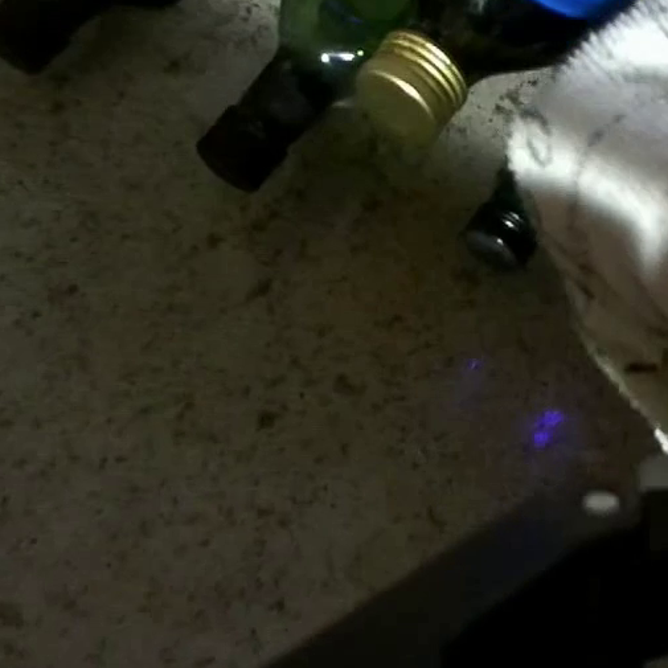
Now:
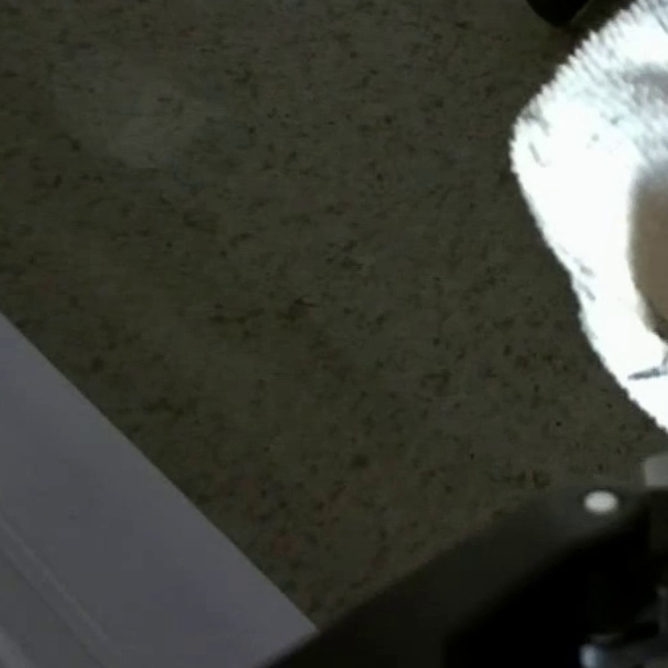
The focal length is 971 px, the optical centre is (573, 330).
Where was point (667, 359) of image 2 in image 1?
moved
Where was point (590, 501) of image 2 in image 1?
on the gripper
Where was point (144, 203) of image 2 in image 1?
out of view
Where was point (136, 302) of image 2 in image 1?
out of view
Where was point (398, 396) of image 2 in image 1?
out of view
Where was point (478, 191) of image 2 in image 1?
out of view
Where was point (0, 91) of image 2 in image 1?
out of view
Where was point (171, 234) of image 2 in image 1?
out of view
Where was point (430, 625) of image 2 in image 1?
on the gripper
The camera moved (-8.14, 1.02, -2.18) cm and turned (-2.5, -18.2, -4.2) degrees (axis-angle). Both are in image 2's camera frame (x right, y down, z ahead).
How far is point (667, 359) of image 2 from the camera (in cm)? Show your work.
Same point in image 1: it moved, so can't triangulate
Depth ≈ 15.7 cm
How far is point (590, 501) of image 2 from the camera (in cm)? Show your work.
Same point in image 1: it moves with the camera, so can't triangulate
Depth ≈ 12.1 cm
